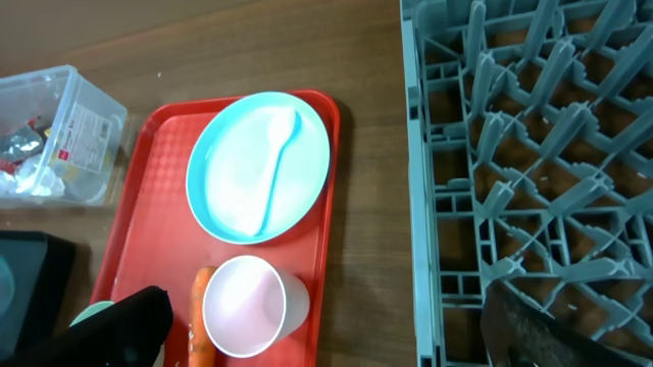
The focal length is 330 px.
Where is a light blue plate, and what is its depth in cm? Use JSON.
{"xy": [232, 148], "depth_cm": 41.6}
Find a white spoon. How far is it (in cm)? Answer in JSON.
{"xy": [282, 125], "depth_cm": 39.5}
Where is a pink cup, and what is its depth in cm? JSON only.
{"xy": [257, 304], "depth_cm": 32.9}
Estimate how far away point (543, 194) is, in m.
0.290
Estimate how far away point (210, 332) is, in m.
0.264
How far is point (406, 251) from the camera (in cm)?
31.5
